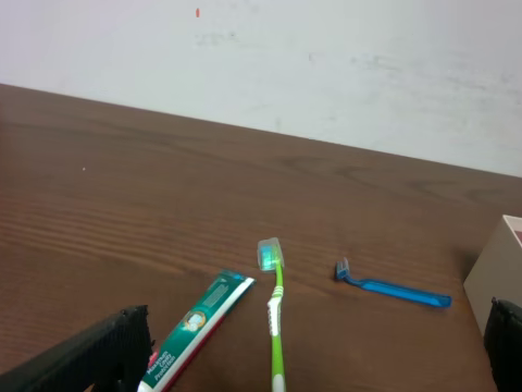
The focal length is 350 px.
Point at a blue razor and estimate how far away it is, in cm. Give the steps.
Location: (423, 297)
Edge pixels: (336, 267), (447, 307)
Size in pixels = √((447 - 336)² + (307 - 267)²) = 118 px
Real size ≈ 11.0 cm
Depth = focal length · real size / size in pixels = 350 · 11.0 / 118 = 32.6 cm
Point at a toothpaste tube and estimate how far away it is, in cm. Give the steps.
Location: (184, 342)
Edge pixels: (179, 322), (203, 341)
Size in pixels = √((203 - 179)² + (341 - 322)²) = 31 px
Real size ≈ 2.2 cm
Depth = focal length · real size / size in pixels = 350 · 2.2 / 31 = 24.8 cm
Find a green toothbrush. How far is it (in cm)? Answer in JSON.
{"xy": [271, 261], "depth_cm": 33.2}
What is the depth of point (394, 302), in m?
0.331
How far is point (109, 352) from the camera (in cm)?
8.0
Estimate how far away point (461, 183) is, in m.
0.573
